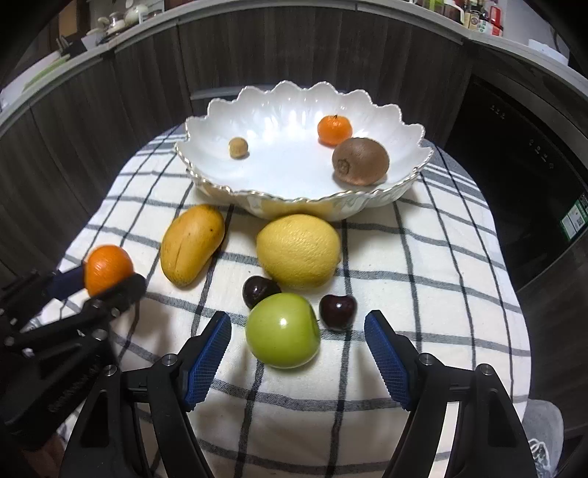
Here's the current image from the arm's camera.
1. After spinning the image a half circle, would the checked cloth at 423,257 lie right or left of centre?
left
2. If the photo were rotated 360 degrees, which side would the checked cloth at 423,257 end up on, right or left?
right
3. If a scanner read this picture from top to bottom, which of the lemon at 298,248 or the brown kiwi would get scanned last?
the lemon
